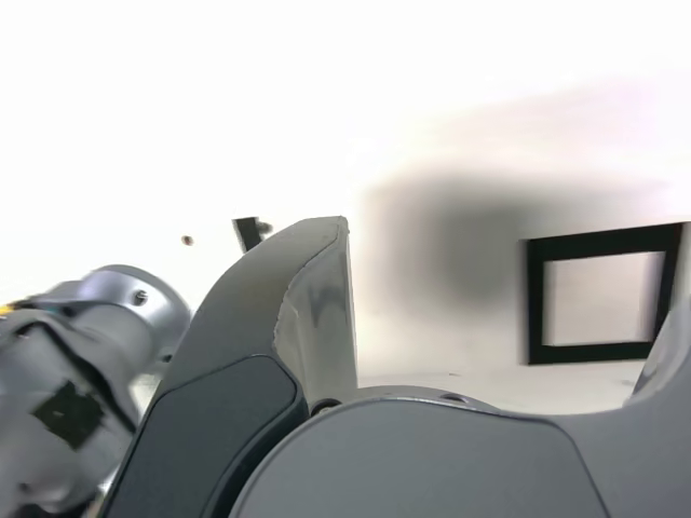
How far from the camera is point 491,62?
22.6 cm

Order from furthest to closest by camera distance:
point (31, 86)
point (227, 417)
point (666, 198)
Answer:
point (31, 86)
point (666, 198)
point (227, 417)

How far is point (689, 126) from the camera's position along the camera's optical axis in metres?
0.23

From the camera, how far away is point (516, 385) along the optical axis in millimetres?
326

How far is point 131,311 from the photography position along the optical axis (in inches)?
12.65

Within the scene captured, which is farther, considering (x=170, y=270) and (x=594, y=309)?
(x=170, y=270)

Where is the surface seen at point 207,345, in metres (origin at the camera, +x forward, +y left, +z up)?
(0.078, 0.025, -0.016)

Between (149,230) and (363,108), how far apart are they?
182 millimetres

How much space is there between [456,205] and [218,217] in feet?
0.53

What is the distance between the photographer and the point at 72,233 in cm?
32.7

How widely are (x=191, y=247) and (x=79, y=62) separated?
137 millimetres

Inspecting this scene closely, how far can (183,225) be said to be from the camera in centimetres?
30.6

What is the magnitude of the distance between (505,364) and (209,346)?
11.39 inches

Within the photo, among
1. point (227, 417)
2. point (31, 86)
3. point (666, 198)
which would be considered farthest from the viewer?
point (31, 86)

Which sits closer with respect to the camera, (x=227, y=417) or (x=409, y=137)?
(x=227, y=417)

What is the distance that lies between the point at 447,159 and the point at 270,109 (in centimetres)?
11.2

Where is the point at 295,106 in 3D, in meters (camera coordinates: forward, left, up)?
(0.254, 0.028, 0.093)

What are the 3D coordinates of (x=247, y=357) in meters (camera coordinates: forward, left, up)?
(0.074, 0.017, -0.017)

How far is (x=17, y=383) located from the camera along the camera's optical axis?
237 mm

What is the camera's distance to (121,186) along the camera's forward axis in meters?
0.30

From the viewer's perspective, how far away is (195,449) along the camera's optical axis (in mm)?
61

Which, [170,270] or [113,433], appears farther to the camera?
[170,270]

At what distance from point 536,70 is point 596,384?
23.1cm
